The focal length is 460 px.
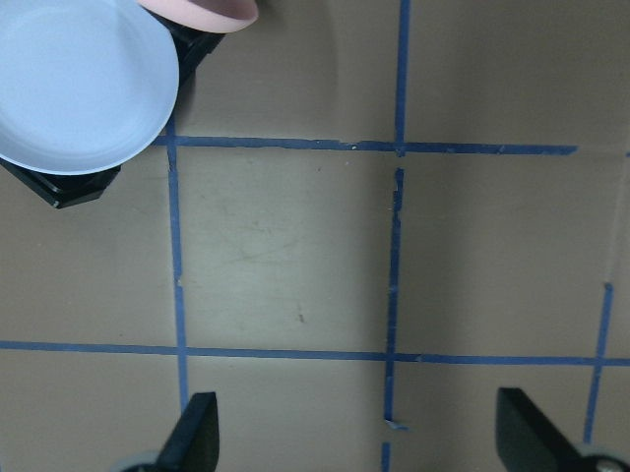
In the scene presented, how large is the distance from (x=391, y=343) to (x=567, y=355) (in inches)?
8.08

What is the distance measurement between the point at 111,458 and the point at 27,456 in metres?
0.110

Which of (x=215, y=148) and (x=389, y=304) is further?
(x=389, y=304)

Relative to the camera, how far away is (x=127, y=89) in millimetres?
456

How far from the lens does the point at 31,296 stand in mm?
528

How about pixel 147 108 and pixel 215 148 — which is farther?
pixel 215 148

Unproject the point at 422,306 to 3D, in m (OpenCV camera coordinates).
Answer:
(0.113, 0.082, 0.524)

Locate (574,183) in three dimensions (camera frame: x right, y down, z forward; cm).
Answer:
(26.6, -5.4, 48.6)

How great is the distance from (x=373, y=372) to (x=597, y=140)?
1.149 ft

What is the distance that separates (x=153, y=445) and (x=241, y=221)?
0.312 meters

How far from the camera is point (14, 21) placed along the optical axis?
436 millimetres

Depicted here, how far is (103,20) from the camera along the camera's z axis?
1.460 ft

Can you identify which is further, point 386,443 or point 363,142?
point 386,443

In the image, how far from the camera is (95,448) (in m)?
0.579

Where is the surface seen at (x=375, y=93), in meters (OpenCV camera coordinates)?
(0.053, -0.144, 0.470)

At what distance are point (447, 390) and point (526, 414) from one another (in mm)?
460

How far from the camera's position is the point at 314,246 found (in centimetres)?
51.1

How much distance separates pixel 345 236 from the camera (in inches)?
19.97

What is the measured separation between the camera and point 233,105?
18.74 inches

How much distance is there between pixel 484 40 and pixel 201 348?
0.453m

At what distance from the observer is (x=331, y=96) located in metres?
0.471
